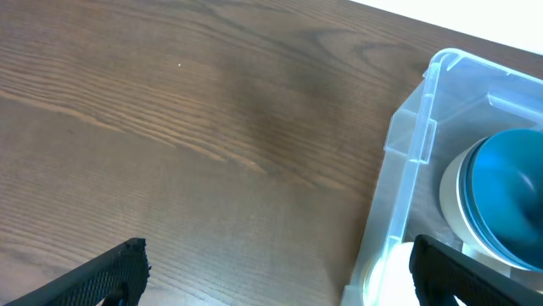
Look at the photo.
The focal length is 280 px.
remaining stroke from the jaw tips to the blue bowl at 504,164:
263 millimetres
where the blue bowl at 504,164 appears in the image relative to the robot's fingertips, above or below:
above
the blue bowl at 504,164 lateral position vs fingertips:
321 millimetres to the right
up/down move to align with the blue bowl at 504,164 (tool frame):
108 millimetres down
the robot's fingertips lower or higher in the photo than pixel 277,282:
higher
